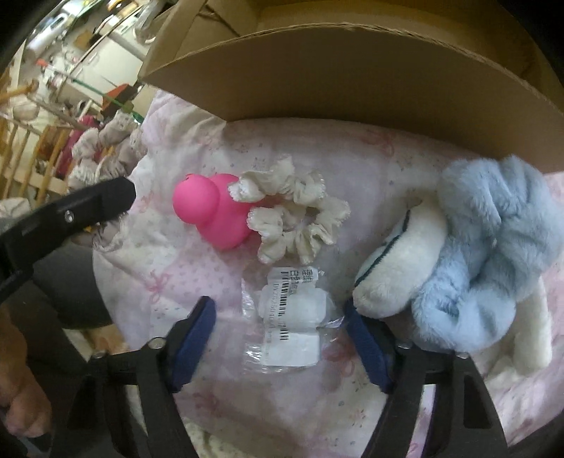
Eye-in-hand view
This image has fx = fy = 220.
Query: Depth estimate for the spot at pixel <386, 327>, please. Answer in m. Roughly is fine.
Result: 0.08 m.
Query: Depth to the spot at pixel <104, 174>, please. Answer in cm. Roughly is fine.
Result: 8 cm.
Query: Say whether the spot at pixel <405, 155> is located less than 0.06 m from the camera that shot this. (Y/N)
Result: N.
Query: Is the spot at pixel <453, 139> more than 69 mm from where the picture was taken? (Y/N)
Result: Y.
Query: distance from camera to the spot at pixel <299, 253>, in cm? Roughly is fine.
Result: 11 cm.
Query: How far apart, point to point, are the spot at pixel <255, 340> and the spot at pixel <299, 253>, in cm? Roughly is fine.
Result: 5 cm.
